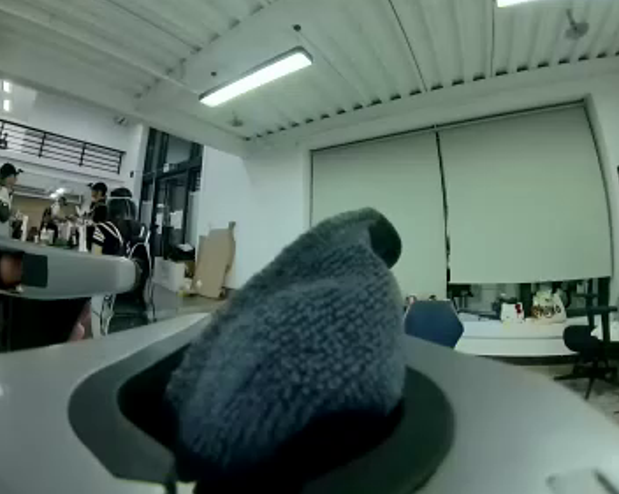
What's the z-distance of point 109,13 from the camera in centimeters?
120 centimetres

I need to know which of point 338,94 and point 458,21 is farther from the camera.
point 338,94

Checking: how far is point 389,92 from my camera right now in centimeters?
274 centimetres

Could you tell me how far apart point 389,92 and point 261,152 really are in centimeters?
222 centimetres

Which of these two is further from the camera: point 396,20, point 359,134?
point 359,134

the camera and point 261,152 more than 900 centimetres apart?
no

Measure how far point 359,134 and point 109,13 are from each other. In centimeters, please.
306 centimetres

